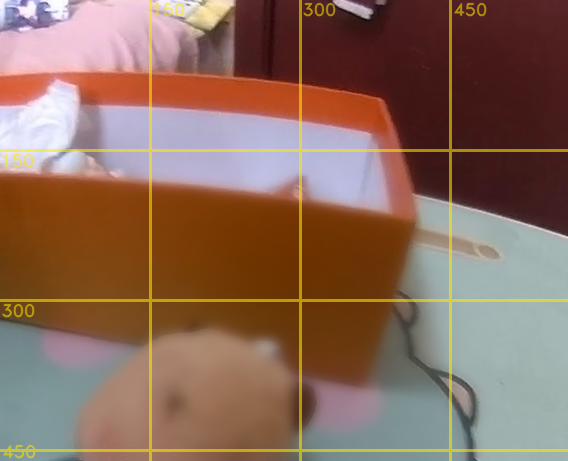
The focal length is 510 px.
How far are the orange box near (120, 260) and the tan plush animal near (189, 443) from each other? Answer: 81 mm
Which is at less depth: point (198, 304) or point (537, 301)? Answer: point (198, 304)
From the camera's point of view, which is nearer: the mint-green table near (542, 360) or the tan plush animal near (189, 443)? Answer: the tan plush animal
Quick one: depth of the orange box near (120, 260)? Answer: 156 mm
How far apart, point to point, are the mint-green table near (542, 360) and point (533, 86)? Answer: 765 mm
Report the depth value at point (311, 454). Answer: 149 mm
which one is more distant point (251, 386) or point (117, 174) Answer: point (117, 174)
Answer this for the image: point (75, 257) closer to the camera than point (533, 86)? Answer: yes
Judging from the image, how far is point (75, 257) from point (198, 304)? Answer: 43 mm
